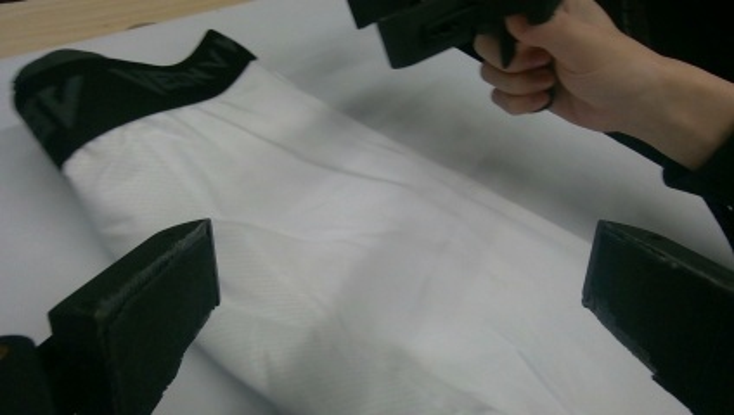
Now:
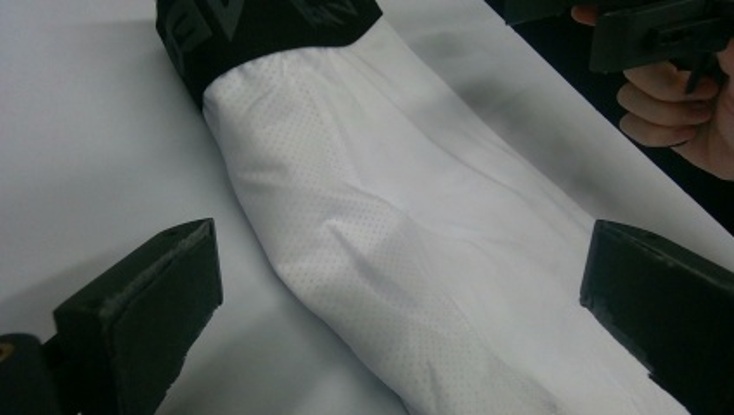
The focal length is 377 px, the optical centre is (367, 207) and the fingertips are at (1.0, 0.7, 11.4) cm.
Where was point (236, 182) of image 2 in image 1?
[103, 236]
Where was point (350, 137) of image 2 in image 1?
[209, 177]
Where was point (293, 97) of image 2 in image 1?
[138, 159]
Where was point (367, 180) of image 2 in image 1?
[228, 210]
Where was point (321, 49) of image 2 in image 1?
[171, 111]
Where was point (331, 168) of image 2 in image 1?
[185, 208]
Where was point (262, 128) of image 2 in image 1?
[108, 191]
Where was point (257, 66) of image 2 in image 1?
[97, 143]
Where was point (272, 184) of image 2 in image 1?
[127, 232]
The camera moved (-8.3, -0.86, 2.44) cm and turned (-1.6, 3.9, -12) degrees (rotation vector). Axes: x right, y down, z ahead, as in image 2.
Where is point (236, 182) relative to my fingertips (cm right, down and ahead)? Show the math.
Match in image 1: (103, 236)
Lens distortion: small
Without the rotation = (103, 236) rotated by (1.6, -3.9, 12) degrees = (64, 166)
Parallax in x = 64 - 236 = -172 px
Pixels from centre = 64 - 367 = -303 px
Depth = (focal length × move right - pixels from centre × move ahead) / parallax = (377 × (-8.3) - (-303) × 2.44) / (-172) = (-3129.1 - (-739.32)) / (-172) = -2389.78 / (-172) = 13.9 cm
Right of the camera = (x - centre x) × depth / focal length = (236 - 367) × 13.9 / 377 = -4.8 cm
Down from the camera = (y - centre y) × depth / focal length = (182 - 207) × 13.9 / 377 = -0.9 cm
Offset = (right, down, depth) - fingertips = (-4.8, -0.9, 13.9) - (1.0, 0.7, 11.4) = (-5.8, -1.6, 2.5) cm
Between the fingers? no
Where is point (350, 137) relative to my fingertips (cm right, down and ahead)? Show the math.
Match in image 1: (209, 177)
Lens distortion: small
Without the rotation = (209, 177) rotated by (1.6, -3.9, 12) degrees = (189, 129)
Parallax in x = 189 - 350 = -161 px
Pixels from centre = 189 - 367 = -178 px
Depth = (focal length × move right - pixels from centre × move ahead) / parallax = (377 × (-8.3) - (-178) × 2.44) / (-161) = (-3129.1 - (-434.32)) / (-161) = -2694.78 / (-161) = 16.7 cm
Right of the camera = (x - centre x) × depth / focal length = (350 - 367) × 16.7 / 377 = -0.8 cm
Down from the camera = (y - centre y) × depth / focal length = (137 - 207) × 16.7 / 377 = -3.1 cm
Offset = (right, down, depth) - fingertips = (-0.8, -3.1, 16.7) - (1.0, 0.7, 11.4) = (-1.8, -3.8, 5.3) cm
Between the fingers? no
